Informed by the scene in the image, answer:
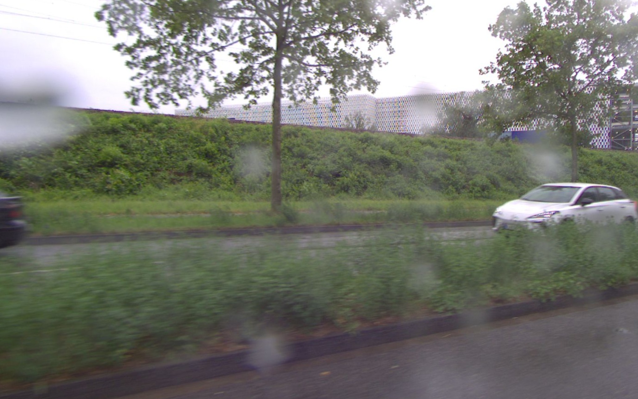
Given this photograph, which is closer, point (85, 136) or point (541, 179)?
point (85, 136)

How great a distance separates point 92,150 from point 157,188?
5.97 metres

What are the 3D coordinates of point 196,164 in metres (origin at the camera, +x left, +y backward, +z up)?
(7.09, -27.17, 1.97)

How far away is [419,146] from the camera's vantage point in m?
37.2

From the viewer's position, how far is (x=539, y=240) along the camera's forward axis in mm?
5587

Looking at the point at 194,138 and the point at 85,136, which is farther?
the point at 194,138

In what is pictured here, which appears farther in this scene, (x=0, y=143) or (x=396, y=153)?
(x=396, y=153)

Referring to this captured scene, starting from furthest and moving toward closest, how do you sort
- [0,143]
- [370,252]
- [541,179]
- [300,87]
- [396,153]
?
[541,179] → [396,153] → [0,143] → [300,87] → [370,252]

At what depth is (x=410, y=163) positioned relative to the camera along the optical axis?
114 ft

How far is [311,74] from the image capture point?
16357mm

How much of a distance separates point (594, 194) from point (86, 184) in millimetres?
21584

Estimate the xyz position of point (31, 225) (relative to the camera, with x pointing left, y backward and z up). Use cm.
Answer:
(470, -794, -40)

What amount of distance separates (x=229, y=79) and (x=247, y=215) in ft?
17.0

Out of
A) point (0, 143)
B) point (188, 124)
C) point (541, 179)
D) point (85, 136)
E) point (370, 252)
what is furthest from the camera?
point (541, 179)

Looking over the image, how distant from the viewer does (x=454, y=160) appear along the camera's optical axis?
36.1 m

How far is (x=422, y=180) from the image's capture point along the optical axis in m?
32.9

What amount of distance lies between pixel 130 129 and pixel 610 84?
87.9 feet

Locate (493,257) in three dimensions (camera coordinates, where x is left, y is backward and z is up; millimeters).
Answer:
(-2139, -5425, -687)

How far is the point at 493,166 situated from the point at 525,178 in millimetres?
2994

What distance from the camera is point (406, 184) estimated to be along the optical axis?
3064 centimetres

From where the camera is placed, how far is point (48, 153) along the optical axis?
25.4 m

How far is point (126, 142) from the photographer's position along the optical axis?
2777 cm

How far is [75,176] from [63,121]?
5190 millimetres
